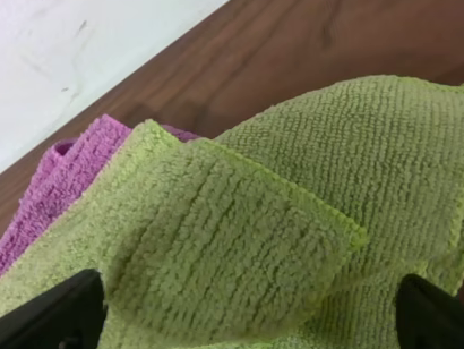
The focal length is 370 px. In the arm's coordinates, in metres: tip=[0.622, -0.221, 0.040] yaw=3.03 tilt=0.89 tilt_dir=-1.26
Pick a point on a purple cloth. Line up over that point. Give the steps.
Purple cloth: at (74, 161)
Going straight down, the gripper lands at: (250, 302)
Offset right in the image ≈ -0.110 m
Offset up in the image ≈ 0.066 m
Image right, in the arm's axes = (cos(yaw), sin(yaw)) = (cos(3.03), sin(3.03)) = (-0.994, 0.111)
Image up, in the arm's axes = (-sin(yaw), cos(yaw)) = (-0.111, -0.994)
Move = offset right * image right + offset up * image up = -0.110 * (-0.994, 0.111) + 0.066 * (-0.111, -0.994) = (0.102, -0.078) m
New position = tip + move = (0.622, -0.221) + (0.102, -0.078) = (0.724, -0.299) m
Distance to move = sqrt(0.102^2 + (-0.078)^2) = 0.128 m
Lined up already (within 0.02 m)? 0.128 >= 0.02, so no
